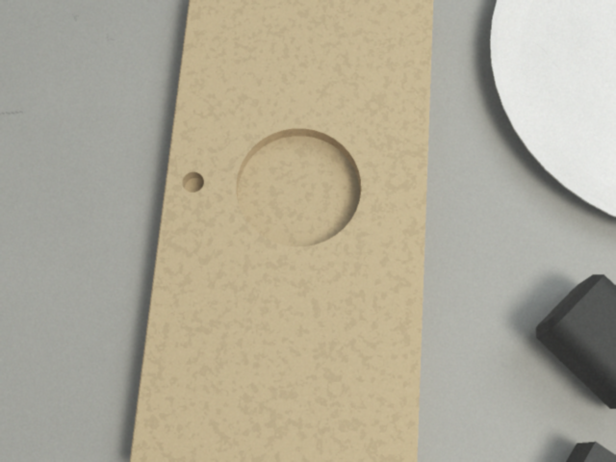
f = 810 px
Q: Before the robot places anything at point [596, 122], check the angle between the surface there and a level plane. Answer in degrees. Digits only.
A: 0
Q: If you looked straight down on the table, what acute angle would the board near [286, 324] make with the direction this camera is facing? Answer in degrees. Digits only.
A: 4
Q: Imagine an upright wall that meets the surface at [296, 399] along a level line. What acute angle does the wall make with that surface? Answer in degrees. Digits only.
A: 90
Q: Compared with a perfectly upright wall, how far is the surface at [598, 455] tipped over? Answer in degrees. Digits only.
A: 90
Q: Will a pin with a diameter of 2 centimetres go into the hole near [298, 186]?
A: yes
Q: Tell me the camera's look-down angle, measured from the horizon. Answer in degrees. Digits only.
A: 74
